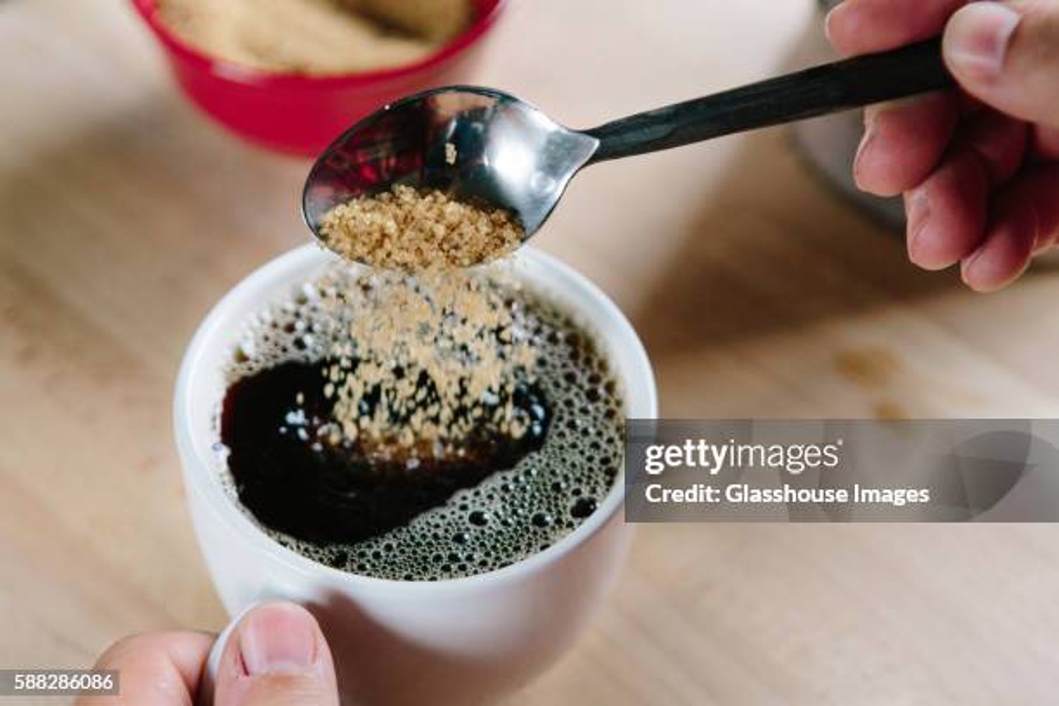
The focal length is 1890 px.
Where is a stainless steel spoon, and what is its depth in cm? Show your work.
Position in the image: (552, 154)
Opposite edges: (308, 180), (947, 77)
Size in pixels = sqrt((947 - 308)**2 + (180 - 77)**2) = 647 px
True size ~ 11.5 cm
Distance = focal length * true size / size in pixels = 1890 * 11.5 / 647 = 33.6 cm
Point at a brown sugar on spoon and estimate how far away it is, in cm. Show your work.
Position in the image: (419, 231)
Opposite edges: (320, 227), (523, 234)
Size in pixels = sqrt((523 - 320)**2 + (234 - 227)**2) = 203 px
True size ~ 3.6 cm
Distance = focal length * true size / size in pixels = 1890 * 3.6 / 203 = 33.5 cm
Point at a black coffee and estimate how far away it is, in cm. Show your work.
Position in the image: (417, 490)
Opposite edges: (224, 445), (618, 462)
Size in pixels = sqrt((618 - 224)**2 + (462 - 445)**2) = 394 px
True size ~ 7.1 cm
Distance = focal length * true size / size in pixels = 1890 * 7.1 / 394 = 34.1 cm
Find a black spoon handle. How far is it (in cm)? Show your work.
Position in the image: (779, 102)
Opposite edges: (599, 144), (942, 61)
Size in pixels = sqrt((942 - 599)**2 + (144 - 61)**2) = 353 px
True size ~ 5.9 cm
Distance = focal length * true size / size in pixels = 1890 * 5.9 / 353 = 31.6 cm
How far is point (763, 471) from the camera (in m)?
0.383
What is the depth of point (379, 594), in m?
0.302
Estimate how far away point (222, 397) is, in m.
0.343
